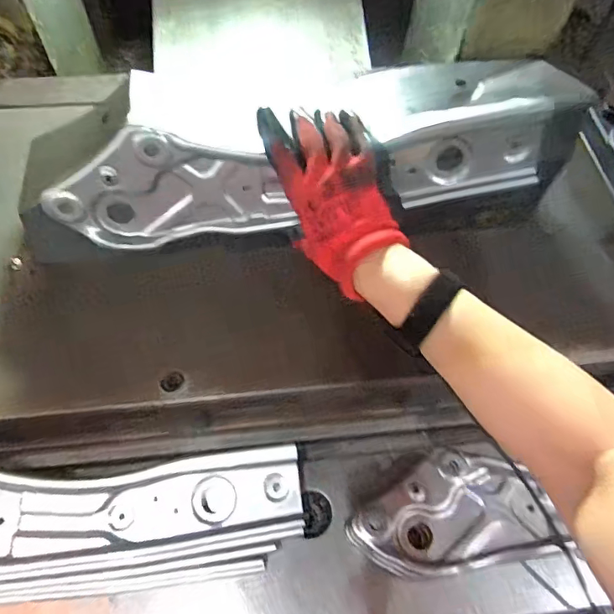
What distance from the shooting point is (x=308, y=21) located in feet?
3.501

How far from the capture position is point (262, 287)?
528mm

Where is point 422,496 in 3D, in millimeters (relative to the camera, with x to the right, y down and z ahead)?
(114, 188, 485)

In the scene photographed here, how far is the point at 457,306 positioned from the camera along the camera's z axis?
1.159ft

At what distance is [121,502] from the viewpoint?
0.454 metres

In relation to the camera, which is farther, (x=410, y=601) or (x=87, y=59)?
(x=87, y=59)

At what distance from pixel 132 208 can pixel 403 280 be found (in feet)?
0.846

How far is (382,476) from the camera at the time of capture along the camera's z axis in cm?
53.6

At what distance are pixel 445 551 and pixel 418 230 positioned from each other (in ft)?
1.048

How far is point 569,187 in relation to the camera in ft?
1.845

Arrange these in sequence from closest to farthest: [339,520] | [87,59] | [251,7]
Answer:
1. [339,520]
2. [87,59]
3. [251,7]

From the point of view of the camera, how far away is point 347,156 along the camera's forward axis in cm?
39.0

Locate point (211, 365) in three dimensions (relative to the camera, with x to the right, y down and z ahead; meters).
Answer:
(-0.101, 0.062, 0.520)

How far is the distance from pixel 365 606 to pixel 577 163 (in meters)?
0.522

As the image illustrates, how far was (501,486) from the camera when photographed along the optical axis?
495 mm

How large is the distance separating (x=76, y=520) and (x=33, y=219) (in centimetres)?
28.4

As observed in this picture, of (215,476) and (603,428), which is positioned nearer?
(603,428)

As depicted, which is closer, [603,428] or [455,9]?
[603,428]

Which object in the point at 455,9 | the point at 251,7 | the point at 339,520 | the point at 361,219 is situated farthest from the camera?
the point at 251,7

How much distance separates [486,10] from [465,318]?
671mm

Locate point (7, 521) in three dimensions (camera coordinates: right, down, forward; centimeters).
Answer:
(-26.5, 18.9, 43.3)

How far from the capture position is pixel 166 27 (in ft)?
3.468
